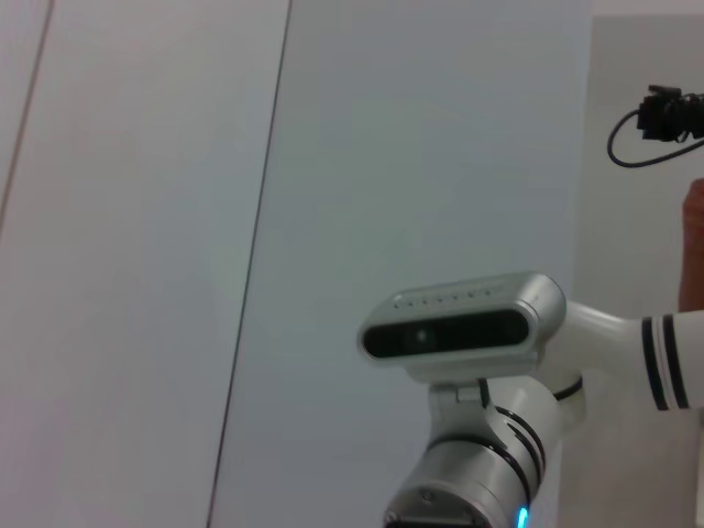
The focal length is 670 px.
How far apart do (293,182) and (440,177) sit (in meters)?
0.171

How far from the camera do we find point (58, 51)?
0.449 m

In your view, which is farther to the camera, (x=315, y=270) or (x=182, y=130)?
(x=315, y=270)

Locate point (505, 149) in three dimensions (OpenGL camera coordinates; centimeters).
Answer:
(18.5, 13.7, -77.5)

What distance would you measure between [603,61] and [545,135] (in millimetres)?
596

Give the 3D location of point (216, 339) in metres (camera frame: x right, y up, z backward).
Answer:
(-0.134, -0.075, -0.698)

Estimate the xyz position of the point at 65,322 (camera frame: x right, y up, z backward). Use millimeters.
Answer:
(-200, -40, -484)

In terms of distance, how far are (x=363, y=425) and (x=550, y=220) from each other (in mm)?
306

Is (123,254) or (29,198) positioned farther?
(123,254)

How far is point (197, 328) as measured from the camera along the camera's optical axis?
662mm

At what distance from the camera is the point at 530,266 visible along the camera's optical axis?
2.428 feet

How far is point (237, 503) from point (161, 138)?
15.69 inches

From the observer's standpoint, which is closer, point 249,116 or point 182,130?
point 182,130

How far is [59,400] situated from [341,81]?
496mm

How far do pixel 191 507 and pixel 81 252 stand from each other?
0.326 meters

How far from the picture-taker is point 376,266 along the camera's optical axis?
29.92 inches

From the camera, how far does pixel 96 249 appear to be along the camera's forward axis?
1.666 ft

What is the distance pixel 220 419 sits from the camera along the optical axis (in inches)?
28.70

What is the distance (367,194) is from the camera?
78.0 cm

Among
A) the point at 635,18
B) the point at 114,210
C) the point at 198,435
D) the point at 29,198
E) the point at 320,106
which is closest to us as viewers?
the point at 29,198

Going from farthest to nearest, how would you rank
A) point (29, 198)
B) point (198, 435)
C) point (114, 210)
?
point (198, 435)
point (114, 210)
point (29, 198)

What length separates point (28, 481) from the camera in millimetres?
466

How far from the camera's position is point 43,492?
48.3 centimetres
